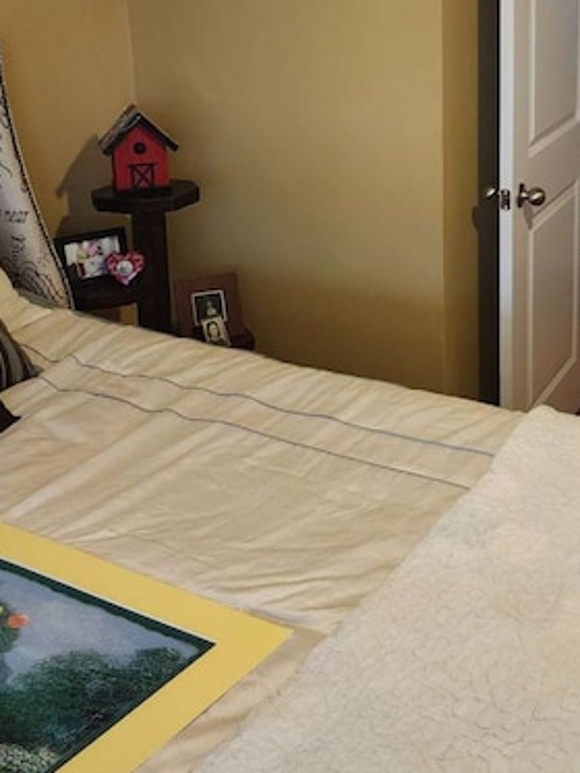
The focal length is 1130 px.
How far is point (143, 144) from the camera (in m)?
3.04
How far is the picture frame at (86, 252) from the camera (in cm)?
300.8
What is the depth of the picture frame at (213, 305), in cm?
313.1
